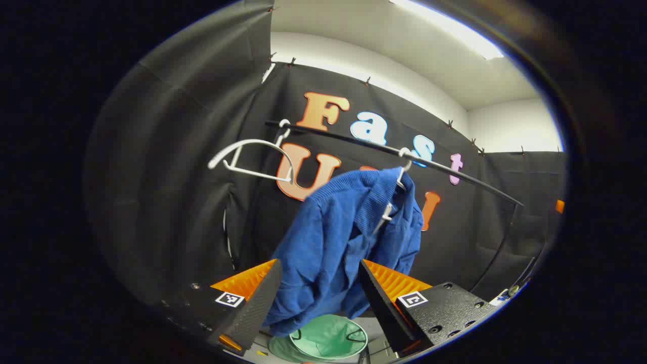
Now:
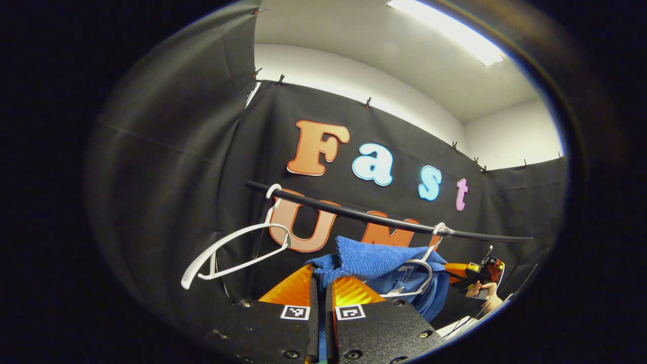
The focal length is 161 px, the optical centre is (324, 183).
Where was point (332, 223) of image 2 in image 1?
[331, 172]
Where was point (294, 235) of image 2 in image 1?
[297, 184]
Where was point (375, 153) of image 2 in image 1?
[371, 120]
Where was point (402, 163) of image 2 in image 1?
[395, 130]
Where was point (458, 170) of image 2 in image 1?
[453, 145]
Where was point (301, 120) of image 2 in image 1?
[308, 91]
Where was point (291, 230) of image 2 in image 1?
[295, 177]
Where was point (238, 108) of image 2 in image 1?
[256, 83]
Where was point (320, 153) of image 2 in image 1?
[324, 117]
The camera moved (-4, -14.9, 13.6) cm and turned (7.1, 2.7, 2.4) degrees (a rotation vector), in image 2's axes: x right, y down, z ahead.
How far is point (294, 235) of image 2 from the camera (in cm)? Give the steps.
Same point in image 1: (297, 184)
Lens distortion: too large to triangulate
Depth ≈ 66.9 cm
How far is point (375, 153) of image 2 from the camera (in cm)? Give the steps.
Same point in image 1: (371, 120)
Lens distortion: too large to triangulate
Depth ≈ 79.2 cm
